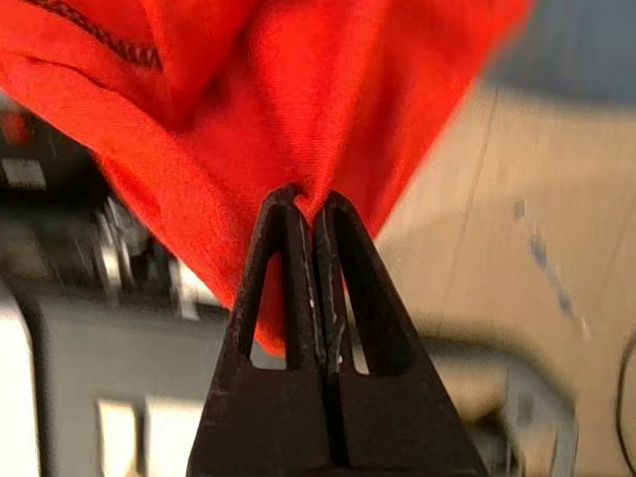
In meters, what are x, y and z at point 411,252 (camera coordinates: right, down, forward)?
(0.132, 0.019, 0.817)

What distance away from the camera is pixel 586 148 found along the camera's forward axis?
0.744 m

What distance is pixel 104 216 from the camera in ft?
1.882

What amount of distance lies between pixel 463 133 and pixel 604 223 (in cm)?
23.1

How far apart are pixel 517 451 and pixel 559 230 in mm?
610

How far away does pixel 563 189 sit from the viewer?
76.4 cm

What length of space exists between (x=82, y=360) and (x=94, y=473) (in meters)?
0.064

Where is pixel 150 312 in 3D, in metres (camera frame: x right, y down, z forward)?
(-0.071, 0.031, 0.225)

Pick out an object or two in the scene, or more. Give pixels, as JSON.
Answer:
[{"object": "garment", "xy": [254, 57]}]

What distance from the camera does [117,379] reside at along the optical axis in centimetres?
23.6

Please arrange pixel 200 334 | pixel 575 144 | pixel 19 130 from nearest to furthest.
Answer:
pixel 200 334 → pixel 19 130 → pixel 575 144

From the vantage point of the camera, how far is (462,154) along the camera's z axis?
0.750 metres

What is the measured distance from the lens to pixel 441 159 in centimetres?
76.6

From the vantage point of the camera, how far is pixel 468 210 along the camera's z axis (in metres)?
0.781

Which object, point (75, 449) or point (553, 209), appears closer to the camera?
point (75, 449)

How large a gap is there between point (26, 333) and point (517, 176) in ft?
2.197

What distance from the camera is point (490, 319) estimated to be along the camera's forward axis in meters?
0.855

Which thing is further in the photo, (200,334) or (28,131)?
(28,131)
